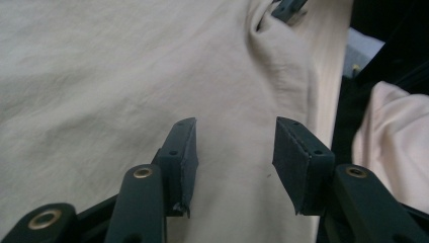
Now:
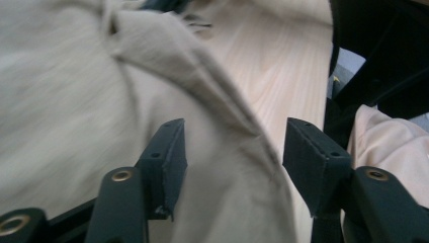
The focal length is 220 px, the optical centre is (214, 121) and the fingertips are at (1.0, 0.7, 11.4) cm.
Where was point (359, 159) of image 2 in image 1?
[376, 132]
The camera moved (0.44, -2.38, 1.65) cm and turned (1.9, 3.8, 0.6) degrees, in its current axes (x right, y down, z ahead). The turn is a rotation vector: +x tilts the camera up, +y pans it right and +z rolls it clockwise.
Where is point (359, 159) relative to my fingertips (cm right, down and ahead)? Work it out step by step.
In image 1: (376, 132)
Lens distortion: small
Without the rotation = (376, 132) rotated by (-1.9, -3.8, -0.6) degrees = (355, 137)
Disparity in y = 137 − 159 = -22 px
Pixels from centre = 137 − 121 = 16 px
Depth = (focal length × move down − pixels from centre × move ahead) ÷ disparity = (220 × (-2.38) − 16 × 1.65) ÷ (-22) = (-523.6 − 26.4) ÷ (-22) = -550 ÷ (-22) = 25.0 cm
Right of the camera = (x − centre x) × depth ÷ focal length = (359 − 214) × 25.0 ÷ 220 = 16.5 cm
Down from the camera = (y − centre y) × depth ÷ focal length = (159 − 121) × 25.0 ÷ 220 = 4.3 cm
From the fingertips = (right, down, depth) − fingertips = (16.5, 4.3, 25.0) − (1.0, 0.7, 11.4) = (15.5, 3.6, 13.6) cm
Would the fingertips close on that exact spot? no
